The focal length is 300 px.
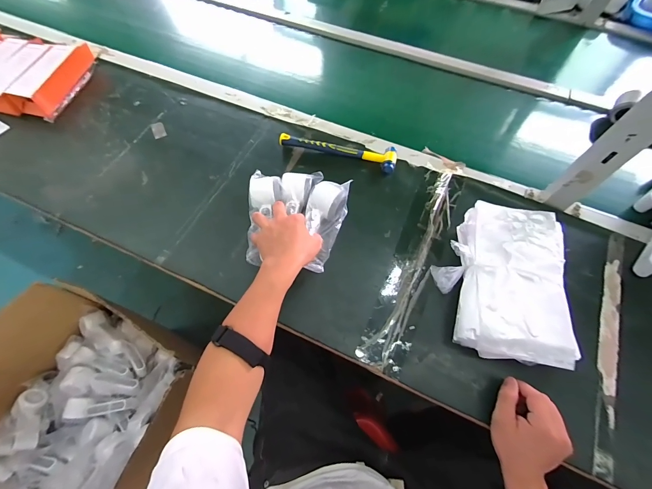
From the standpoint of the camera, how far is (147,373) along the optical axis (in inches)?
30.99

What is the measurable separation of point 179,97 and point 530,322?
836 mm

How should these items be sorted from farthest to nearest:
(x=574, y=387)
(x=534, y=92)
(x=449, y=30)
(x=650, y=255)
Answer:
(x=449, y=30)
(x=534, y=92)
(x=650, y=255)
(x=574, y=387)

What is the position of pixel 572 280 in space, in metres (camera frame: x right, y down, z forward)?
(0.423, 0.062, 0.519)

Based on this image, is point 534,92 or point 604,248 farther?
point 534,92

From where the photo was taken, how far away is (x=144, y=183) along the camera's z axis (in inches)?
24.43

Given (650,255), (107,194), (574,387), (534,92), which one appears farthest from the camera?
(534,92)

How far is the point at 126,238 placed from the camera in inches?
21.76

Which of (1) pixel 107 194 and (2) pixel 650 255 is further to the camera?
(1) pixel 107 194

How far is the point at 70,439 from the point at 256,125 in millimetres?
840

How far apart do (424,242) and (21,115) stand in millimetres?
921

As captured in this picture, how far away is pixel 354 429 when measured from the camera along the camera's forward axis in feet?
1.92

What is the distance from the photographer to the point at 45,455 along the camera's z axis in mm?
672

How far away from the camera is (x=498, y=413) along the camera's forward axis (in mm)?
411

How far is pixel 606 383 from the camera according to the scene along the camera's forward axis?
0.45 metres

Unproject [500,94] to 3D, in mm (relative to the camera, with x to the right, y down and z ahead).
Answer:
(441, -380, 767)

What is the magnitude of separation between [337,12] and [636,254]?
160.8 centimetres

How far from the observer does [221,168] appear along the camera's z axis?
0.64 metres

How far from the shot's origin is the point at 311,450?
1.841 feet

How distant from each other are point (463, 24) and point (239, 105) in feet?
3.47

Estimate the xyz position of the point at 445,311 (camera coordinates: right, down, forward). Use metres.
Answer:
(0.197, 0.110, 0.497)

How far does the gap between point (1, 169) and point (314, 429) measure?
32.41 inches
